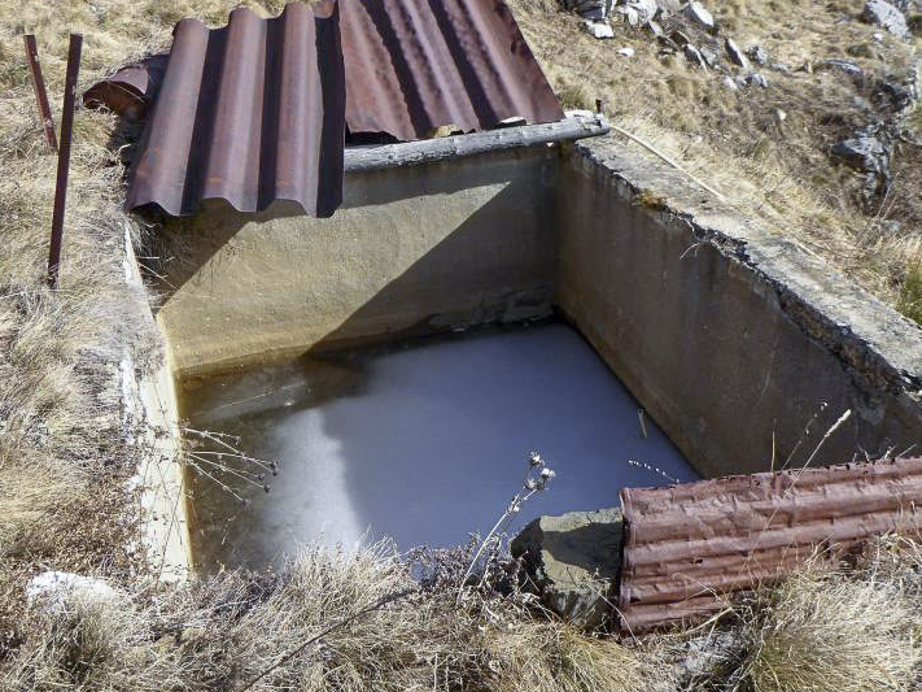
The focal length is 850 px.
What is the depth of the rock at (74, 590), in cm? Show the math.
Endpoints: (25, 592), (121, 592)
Real size: about 27.7 cm
Size in pixels = 121 - 25 = 96 px
Depth = focal length * real size / size in pixels = 850 * 27.7 / 96 = 245.3 cm
